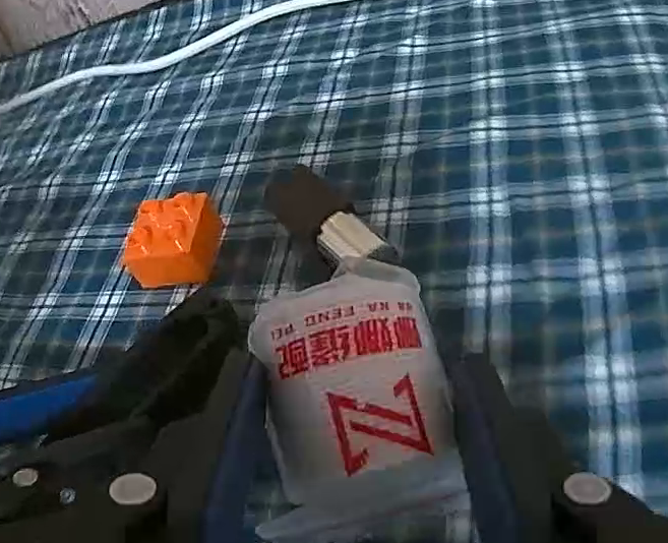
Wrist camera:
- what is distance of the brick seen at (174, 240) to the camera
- 232 mm
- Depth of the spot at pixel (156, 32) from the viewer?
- 407 mm
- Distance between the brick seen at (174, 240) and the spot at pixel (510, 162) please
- 133 mm
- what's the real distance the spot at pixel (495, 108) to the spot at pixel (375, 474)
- 191 mm
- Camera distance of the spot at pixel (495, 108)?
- 258 mm
